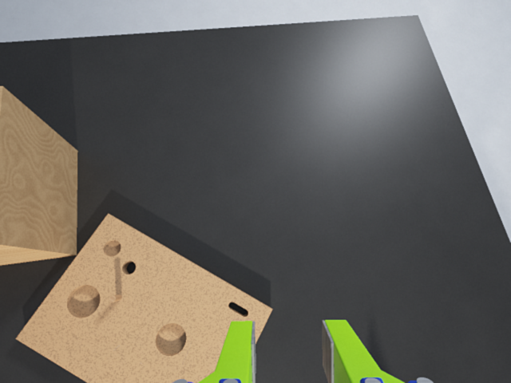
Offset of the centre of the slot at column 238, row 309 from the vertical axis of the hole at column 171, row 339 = 6 cm
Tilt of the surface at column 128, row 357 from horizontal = 0°
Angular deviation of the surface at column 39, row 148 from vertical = 0°
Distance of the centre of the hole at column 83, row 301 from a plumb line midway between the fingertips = 15 cm
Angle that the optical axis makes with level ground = 73°
